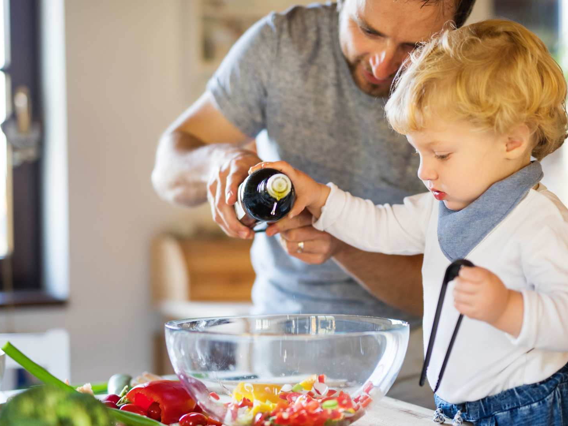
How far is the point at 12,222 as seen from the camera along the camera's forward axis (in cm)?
273

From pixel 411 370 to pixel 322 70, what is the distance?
1.92 feet

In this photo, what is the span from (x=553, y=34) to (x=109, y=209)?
2.54m

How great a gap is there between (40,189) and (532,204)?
2.33 m

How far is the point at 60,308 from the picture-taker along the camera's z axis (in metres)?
2.57

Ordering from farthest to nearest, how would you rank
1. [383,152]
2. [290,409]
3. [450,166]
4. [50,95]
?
1. [50,95]
2. [383,152]
3. [450,166]
4. [290,409]

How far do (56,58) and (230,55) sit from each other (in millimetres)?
1421

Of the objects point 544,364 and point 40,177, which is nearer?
point 544,364

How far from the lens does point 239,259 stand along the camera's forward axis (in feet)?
8.25

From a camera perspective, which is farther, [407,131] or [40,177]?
[40,177]

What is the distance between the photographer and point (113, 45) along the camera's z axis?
8.61ft

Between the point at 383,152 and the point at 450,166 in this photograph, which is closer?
the point at 450,166

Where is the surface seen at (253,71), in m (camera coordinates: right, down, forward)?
(-0.06, -0.27, 1.35)

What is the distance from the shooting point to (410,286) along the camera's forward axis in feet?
4.12

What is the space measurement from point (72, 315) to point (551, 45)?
2.77 meters

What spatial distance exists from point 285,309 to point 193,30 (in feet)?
5.38

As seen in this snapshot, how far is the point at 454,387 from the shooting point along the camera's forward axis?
2.69ft

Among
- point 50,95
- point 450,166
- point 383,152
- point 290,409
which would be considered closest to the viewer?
point 290,409

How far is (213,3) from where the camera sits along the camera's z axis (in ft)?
9.05

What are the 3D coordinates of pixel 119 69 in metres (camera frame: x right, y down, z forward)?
(-0.61, -0.53, 2.64)

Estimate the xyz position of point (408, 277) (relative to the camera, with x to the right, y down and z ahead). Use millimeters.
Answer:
(221, 114, 1249)

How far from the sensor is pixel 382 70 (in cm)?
116

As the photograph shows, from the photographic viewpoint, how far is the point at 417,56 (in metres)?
0.90
